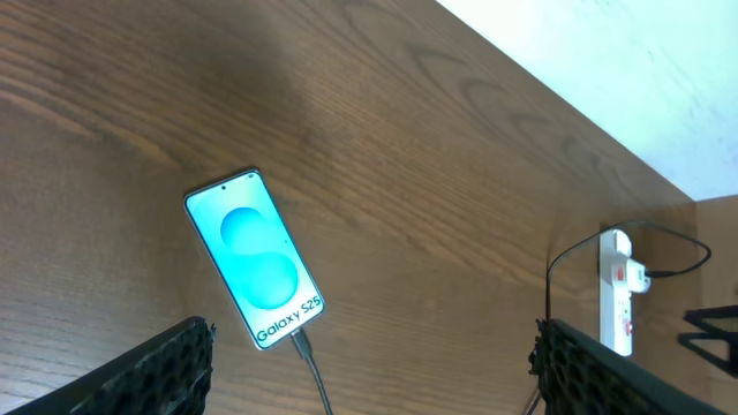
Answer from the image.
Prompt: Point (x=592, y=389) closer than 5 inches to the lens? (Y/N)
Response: Y

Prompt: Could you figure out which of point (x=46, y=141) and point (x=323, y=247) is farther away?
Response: point (x=323, y=247)

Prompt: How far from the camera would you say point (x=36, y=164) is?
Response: Looks like 10.3 inches.

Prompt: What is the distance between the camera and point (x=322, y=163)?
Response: Its depth is about 15.2 inches.

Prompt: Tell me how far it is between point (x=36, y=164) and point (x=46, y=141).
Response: About 0.7 inches apart.

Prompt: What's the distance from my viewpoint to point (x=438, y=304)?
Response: 17.2 inches or so.

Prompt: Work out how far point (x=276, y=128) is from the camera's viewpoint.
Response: Approximately 14.4 inches.

